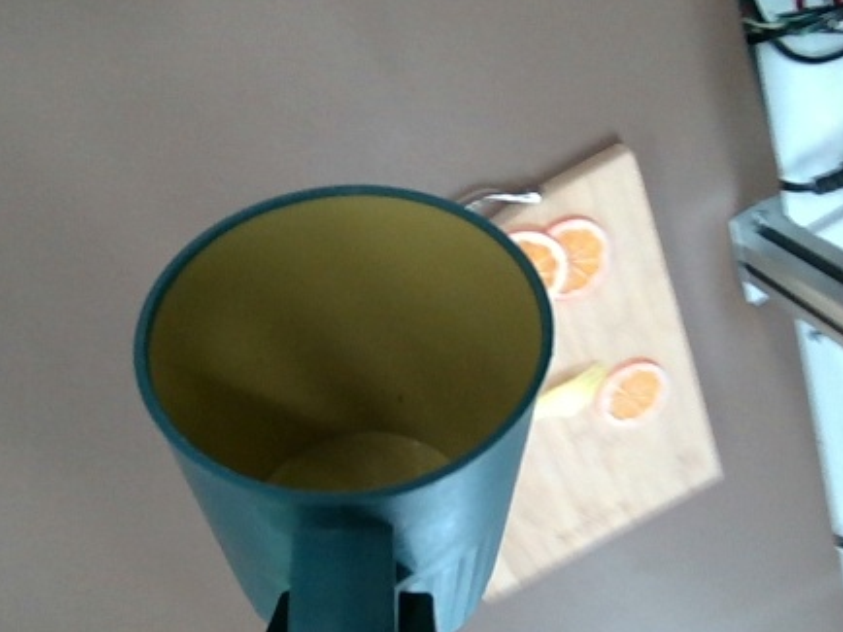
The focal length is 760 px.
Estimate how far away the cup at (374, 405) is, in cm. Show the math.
Physical size ≈ 10.6 cm
Endpoints: (272, 201), (475, 608)
Apparent size = √((475 − 272)² + (608 − 201)²) = 455 px
Depth = focal length × physical size ÷ apparent size = 760 × 10.6 ÷ 455 = 17.7 cm
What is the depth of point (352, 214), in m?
0.170
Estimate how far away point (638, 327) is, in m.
0.548
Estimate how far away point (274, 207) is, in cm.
16.4
